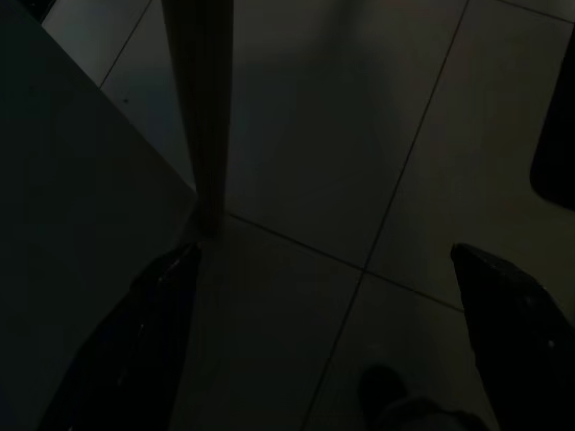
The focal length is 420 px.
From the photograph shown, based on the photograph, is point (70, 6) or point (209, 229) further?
point (70, 6)

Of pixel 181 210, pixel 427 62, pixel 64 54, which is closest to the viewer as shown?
pixel 64 54

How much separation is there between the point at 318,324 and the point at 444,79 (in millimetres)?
495

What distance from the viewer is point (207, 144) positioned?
16.19 inches

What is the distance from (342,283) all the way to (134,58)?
58.5 centimetres

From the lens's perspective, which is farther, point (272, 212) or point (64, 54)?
point (272, 212)

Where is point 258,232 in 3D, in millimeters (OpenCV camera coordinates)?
(-49, 28, 700)

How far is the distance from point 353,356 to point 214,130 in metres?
0.421

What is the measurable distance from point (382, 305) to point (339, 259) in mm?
98

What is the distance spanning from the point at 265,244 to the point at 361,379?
25.7 centimetres

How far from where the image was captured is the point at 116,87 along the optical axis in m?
0.799

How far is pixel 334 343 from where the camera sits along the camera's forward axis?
0.647m

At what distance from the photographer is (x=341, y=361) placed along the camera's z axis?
639mm

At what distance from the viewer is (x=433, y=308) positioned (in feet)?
2.139

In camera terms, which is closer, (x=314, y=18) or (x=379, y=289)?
(x=379, y=289)

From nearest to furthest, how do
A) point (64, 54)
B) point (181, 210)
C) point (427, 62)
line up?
1. point (64, 54)
2. point (181, 210)
3. point (427, 62)

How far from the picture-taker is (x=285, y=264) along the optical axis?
68.3 cm

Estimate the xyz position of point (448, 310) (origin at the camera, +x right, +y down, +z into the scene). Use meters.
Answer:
(0.252, 0.149, 0.650)

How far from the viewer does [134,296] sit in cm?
8.6

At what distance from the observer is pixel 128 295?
0.290 feet

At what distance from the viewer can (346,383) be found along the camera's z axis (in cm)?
63.1

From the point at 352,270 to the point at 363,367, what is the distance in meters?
0.148

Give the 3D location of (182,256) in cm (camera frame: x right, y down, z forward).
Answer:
(-2.6, 1.0, 10.5)
